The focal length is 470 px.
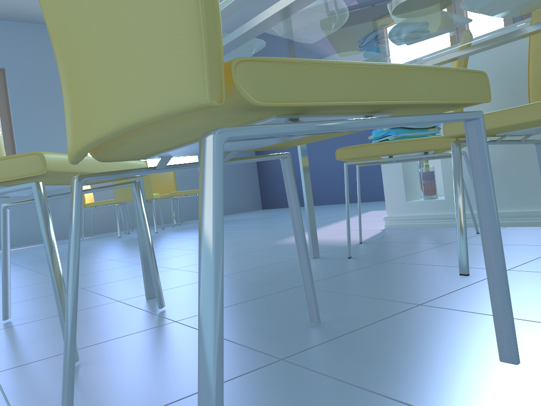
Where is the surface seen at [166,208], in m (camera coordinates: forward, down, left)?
(6.22, 0.07, 1.38)

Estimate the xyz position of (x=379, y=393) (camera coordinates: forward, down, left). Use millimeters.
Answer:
(576, 234, -134)

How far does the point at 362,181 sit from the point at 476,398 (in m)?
5.00

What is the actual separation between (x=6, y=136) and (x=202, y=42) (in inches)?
223

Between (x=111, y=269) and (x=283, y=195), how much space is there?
468 cm

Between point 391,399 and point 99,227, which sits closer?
point 391,399

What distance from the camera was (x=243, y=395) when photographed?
2.02 feet

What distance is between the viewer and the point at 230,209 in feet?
22.3

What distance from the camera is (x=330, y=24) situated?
0.93 m

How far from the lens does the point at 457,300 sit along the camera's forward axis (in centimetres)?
94

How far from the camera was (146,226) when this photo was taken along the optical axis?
1.17 metres

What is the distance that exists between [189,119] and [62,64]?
0.25 metres

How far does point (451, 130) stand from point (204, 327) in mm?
952

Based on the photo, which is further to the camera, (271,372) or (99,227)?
(99,227)

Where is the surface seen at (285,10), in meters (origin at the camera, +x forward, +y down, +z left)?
(0.73, -0.30, -0.02)

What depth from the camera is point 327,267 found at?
4.90 ft

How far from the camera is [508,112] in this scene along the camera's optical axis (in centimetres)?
100

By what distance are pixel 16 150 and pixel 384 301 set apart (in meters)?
5.27

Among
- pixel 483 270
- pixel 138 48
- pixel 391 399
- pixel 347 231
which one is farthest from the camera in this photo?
pixel 347 231

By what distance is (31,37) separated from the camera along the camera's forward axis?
535cm

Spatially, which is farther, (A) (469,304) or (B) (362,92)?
(A) (469,304)

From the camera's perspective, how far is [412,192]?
2.34 meters

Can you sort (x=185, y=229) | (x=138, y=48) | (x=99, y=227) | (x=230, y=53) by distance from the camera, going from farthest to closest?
(x=99, y=227) → (x=185, y=229) → (x=230, y=53) → (x=138, y=48)
